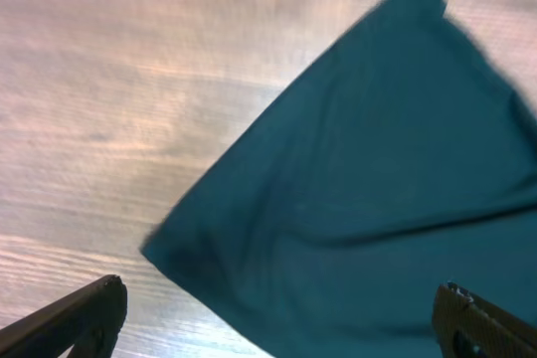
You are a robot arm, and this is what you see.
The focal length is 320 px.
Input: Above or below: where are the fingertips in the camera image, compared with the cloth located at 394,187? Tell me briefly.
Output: In the camera image, the fingertips are below the cloth located at 394,187.
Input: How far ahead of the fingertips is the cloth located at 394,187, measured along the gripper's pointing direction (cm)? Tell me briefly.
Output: Something like 25.4 cm.
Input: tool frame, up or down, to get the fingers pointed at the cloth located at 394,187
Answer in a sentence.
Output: Move the gripper down.
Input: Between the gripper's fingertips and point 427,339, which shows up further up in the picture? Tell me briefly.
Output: In the picture, the gripper's fingertips appear further up.
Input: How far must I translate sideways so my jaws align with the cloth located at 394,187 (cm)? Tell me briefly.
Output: 12.7 cm right, more or less.
